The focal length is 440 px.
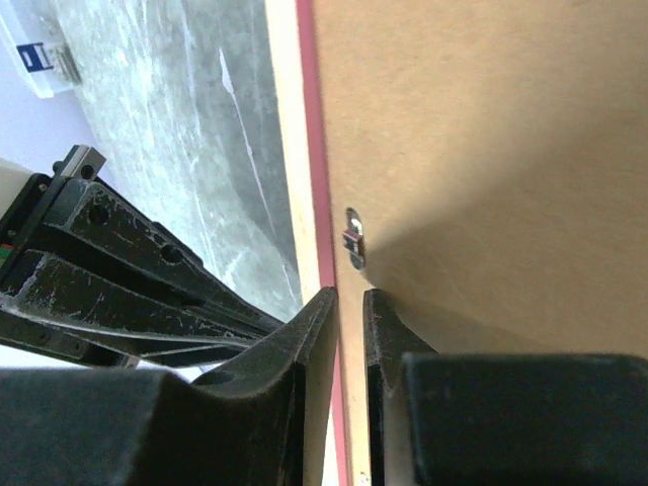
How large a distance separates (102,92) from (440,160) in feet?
1.509

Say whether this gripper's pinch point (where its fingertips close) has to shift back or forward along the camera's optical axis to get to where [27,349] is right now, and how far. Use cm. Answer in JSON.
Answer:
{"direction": "forward", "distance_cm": 2.8}

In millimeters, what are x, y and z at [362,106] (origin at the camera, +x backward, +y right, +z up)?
(-115, 10, 36)

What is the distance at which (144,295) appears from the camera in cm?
19.3

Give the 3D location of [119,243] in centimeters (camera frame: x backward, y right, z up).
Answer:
(-18.3, -8.1, 0.0)

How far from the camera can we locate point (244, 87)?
20.1cm

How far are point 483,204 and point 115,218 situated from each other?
14.6cm

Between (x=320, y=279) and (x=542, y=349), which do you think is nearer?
(x=542, y=349)

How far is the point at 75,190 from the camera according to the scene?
0.175m

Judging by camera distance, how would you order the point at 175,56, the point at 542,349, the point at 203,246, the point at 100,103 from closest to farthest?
the point at 542,349
the point at 175,56
the point at 203,246
the point at 100,103

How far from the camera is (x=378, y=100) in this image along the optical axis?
0.356 feet

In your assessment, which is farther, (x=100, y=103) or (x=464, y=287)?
(x=100, y=103)

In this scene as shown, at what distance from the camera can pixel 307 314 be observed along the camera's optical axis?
11.4cm

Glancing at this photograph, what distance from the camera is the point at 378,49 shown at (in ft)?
0.332

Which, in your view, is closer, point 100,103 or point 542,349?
point 542,349

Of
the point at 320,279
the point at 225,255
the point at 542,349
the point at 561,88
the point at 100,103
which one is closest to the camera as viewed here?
the point at 561,88

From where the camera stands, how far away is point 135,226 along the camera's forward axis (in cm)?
18.6

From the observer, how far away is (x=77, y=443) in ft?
0.104

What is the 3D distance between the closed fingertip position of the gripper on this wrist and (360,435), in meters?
0.102

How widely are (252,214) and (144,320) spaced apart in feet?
0.306

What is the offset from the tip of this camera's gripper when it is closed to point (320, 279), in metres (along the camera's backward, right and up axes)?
(-0.019, -0.011, 0.004)

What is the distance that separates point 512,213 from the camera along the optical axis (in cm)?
8.8

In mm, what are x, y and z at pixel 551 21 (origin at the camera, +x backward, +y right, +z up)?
(-66, 36, 35)

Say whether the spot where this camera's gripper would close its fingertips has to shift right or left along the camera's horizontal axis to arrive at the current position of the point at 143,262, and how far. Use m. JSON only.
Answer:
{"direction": "left", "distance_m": 0.083}

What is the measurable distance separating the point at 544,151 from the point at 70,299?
16.7 cm

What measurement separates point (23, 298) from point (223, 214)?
15.7cm

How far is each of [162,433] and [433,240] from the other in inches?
3.53
